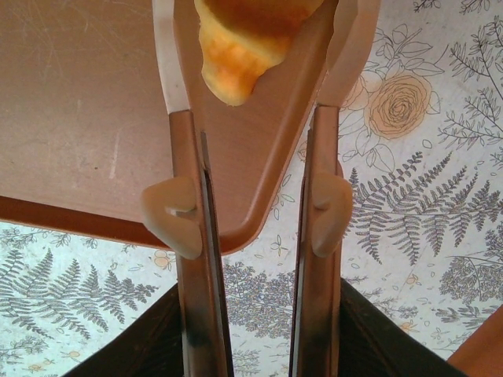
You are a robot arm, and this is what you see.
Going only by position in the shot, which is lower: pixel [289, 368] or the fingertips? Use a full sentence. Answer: In the shot, pixel [289, 368] appears lower than the fingertips.
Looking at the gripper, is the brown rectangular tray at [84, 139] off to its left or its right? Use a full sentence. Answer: To bring the tool in line with the brown rectangular tray at [84, 139], nudge it left.
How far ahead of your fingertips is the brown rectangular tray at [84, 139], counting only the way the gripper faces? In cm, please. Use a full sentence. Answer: The remaining forward travel before the fingers are even with the brown rectangular tray at [84, 139] is 9.6 cm.
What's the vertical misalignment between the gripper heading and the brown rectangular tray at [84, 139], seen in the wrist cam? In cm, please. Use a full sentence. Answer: The vertical component of the brown rectangular tray at [84, 139]'s offset from the gripper axis, in the wrist image, is 2.0 cm up.
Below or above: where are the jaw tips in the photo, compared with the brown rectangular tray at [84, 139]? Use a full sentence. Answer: The jaw tips appear below the brown rectangular tray at [84, 139] in the photo.
